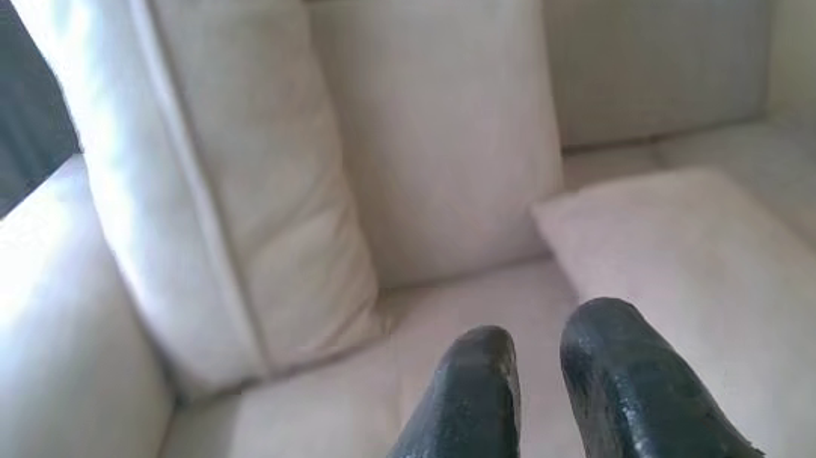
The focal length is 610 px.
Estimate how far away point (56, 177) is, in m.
0.871
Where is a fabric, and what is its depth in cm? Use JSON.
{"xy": [438, 70], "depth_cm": 82.1}
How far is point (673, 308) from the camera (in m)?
0.573
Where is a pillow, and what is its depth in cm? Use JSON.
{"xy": [172, 33], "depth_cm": 62.9}
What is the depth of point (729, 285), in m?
0.581
